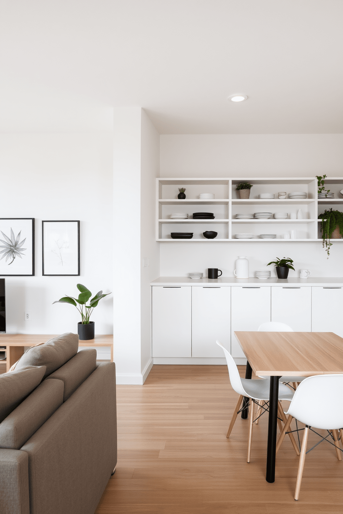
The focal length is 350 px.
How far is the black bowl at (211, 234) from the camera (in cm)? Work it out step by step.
Edges: (202, 233), (217, 234)
Physical size ≈ 18.5 cm
Size in pixels = sqrt((217 - 202)^2 + (234 - 233)^2) = 15 px
Depth = focal length * physical size / size in pixels = 350 * 18.5 / 15 = 431.7 cm
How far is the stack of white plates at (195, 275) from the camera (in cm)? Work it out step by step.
Edges: (188, 275), (203, 275)
Physical size ≈ 18.1 cm
Size in pixels = 203 - 188 = 15 px
Depth = focal length * physical size / size in pixels = 350 * 18.1 / 15 = 422.3 cm
